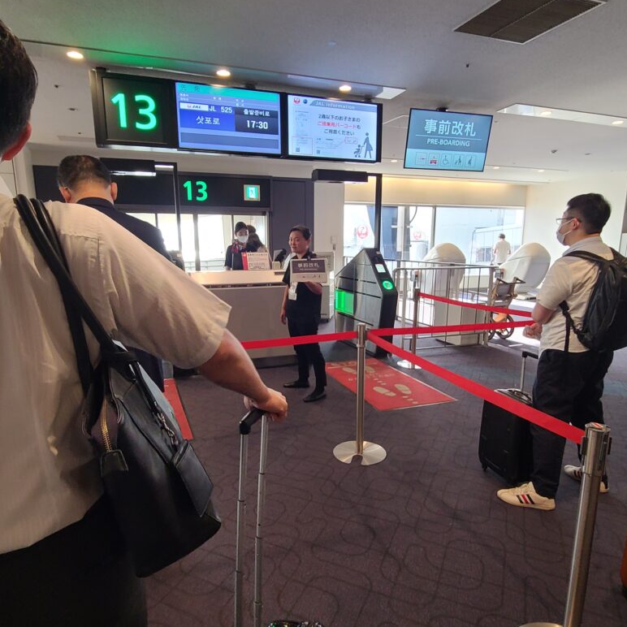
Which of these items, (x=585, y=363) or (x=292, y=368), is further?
(x=292, y=368)

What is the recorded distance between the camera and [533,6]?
3250 mm

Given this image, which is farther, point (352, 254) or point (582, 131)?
point (352, 254)

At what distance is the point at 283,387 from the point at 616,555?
127 inches

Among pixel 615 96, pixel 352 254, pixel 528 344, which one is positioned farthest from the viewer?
pixel 352 254

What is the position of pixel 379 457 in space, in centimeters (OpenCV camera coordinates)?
(49, 107, 320)

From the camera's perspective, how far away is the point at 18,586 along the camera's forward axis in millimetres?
676

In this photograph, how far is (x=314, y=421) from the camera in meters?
3.86

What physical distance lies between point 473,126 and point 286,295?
3.15 m

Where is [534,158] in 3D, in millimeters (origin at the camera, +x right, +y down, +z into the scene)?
(4729, -3299, 9605)

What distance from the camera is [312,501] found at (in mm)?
2667

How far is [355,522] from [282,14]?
11.7 feet

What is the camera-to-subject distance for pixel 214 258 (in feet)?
38.1

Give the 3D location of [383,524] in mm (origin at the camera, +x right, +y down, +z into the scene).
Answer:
(400, 1206, 2452)

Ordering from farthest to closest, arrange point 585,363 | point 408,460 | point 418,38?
point 418,38, point 408,460, point 585,363

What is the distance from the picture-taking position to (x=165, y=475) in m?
0.73

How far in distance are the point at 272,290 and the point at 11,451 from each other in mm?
4865

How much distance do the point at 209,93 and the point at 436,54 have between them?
2126 millimetres

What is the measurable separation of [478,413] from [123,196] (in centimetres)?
807

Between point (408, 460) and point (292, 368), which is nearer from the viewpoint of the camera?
point (408, 460)

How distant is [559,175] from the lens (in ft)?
40.3

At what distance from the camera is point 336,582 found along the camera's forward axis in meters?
2.03

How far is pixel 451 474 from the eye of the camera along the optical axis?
298 centimetres
